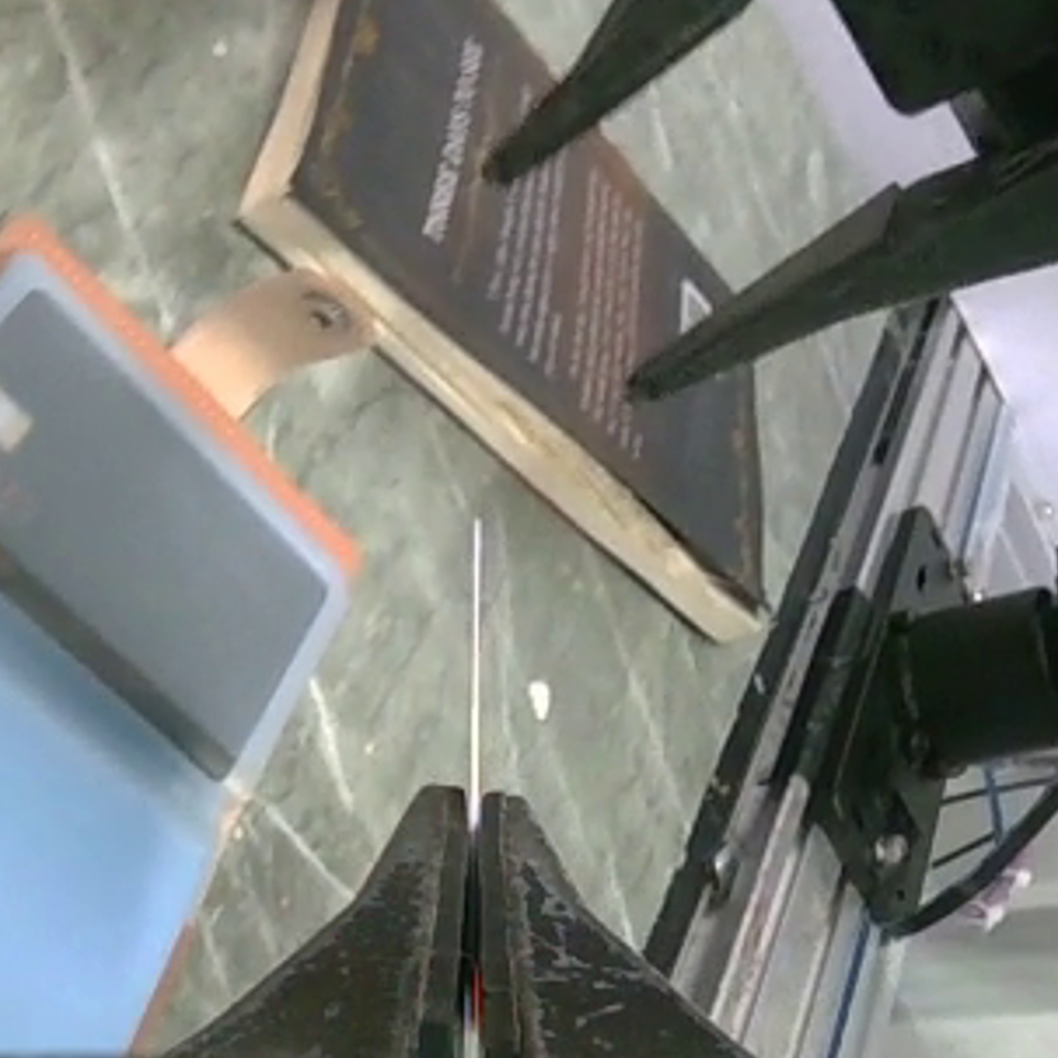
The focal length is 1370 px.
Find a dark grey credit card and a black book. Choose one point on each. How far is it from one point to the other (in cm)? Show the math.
Dark grey credit card: at (109, 518), depth ≈ 25.7 cm
Black book: at (529, 256), depth ≈ 38.9 cm
Gap across the image ≈ 12.0 cm
Depth gap = 38.9 − 25.7 = 13.2 cm
Distance = √(gap across the image² + depth gap²) = √(12.0² + 13.2²) = 17.8 cm
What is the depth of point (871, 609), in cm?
55.0
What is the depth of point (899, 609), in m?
0.558
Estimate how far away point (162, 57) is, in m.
0.313
